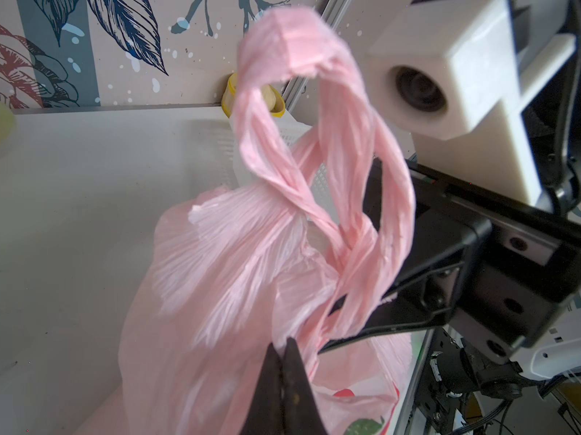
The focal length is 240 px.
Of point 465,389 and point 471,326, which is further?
point 465,389

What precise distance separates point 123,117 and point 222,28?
0.979 ft

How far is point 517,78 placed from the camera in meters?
0.07

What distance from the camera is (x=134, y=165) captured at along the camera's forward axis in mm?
410

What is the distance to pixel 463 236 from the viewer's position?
104 mm

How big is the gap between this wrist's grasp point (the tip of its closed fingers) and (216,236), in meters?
0.05

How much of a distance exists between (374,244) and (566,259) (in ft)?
0.23

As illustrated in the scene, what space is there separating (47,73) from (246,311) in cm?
54.7

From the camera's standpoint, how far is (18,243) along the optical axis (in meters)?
0.27

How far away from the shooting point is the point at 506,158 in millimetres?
95

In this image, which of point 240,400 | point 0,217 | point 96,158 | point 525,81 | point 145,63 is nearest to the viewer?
point 525,81

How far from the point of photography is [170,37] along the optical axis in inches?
19.14

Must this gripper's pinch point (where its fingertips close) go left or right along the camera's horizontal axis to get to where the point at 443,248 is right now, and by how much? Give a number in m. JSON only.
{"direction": "right", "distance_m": 0.067}

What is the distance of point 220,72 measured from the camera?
624mm

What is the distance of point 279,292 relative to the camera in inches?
4.09

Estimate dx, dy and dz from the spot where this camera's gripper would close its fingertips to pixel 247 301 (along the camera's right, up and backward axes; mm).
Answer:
(-14, 16, -8)

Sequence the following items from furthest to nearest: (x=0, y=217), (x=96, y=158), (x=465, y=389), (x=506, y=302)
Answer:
1. (x=465, y=389)
2. (x=96, y=158)
3. (x=0, y=217)
4. (x=506, y=302)

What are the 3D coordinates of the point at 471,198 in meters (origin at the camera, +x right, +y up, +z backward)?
(0.083, 0.008, -0.118)

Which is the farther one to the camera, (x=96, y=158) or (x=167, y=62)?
(x=167, y=62)

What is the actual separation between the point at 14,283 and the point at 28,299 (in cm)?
2.4

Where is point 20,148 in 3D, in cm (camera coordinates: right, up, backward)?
(-39.0, 9.3, -33.0)

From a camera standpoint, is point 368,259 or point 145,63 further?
point 145,63

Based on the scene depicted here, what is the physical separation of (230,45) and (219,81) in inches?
3.38

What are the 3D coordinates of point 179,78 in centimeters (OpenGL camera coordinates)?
(-26.0, 30.7, -55.5)

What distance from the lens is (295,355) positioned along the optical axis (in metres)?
0.08

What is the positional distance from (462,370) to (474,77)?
0.55 meters

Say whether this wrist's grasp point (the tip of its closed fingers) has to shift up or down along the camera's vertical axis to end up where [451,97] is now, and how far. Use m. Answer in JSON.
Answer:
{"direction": "up", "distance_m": 0.082}
